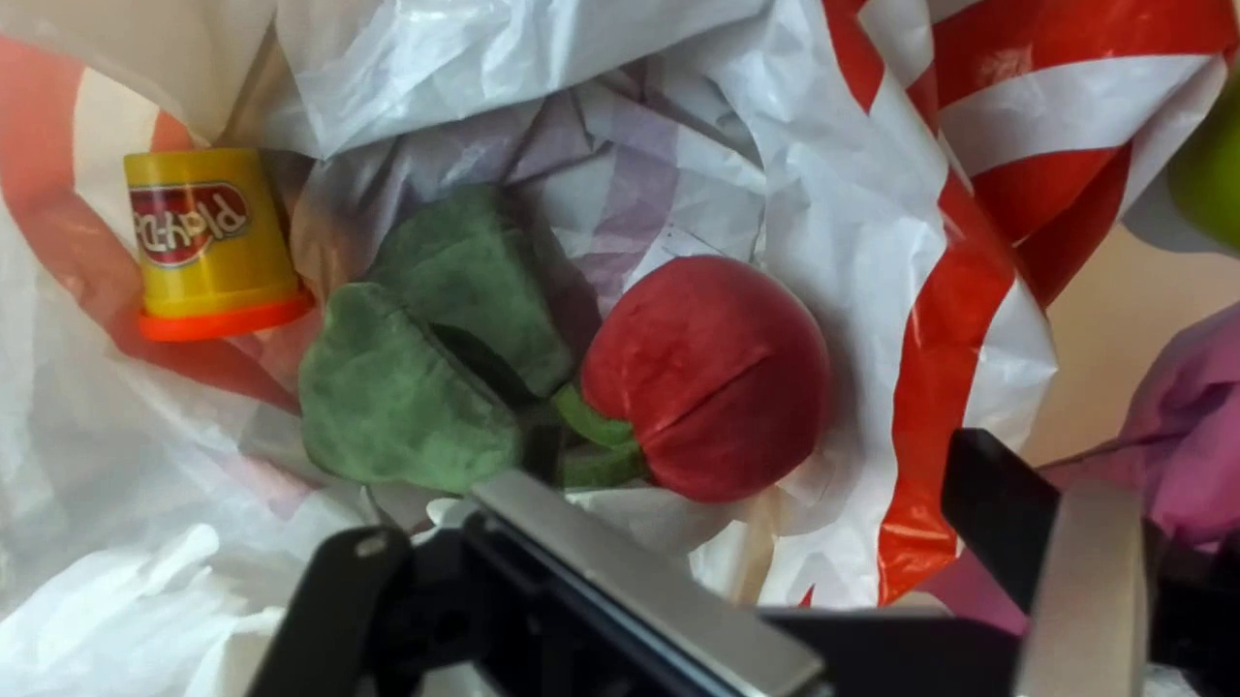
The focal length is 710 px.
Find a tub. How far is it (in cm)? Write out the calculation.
Position in the image: (214, 242)
Endpoints: (209, 149), (227, 336)
Apparent size = sqrt((227 - 209)**2 + (336 - 149)**2) = 188 px
True size ~ 5.7 cm
Distance = focal length * true size / apparent size = 710 * 5.7 / 188 = 21.5 cm
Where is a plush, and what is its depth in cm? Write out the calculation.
Position in the image: (718, 378)
Endpoints: (635, 283), (790, 471)
Apparent size = sqrt((790 - 635)**2 + (471 - 283)**2) = 244 px
True size ~ 7.6 cm
Distance = focal length * true size / apparent size = 710 * 7.6 / 244 = 22.1 cm
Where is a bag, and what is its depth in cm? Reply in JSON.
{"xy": [871, 242], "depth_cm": 21.1}
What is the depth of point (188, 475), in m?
0.222
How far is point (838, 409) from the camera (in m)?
0.243
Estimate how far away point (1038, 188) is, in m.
0.198
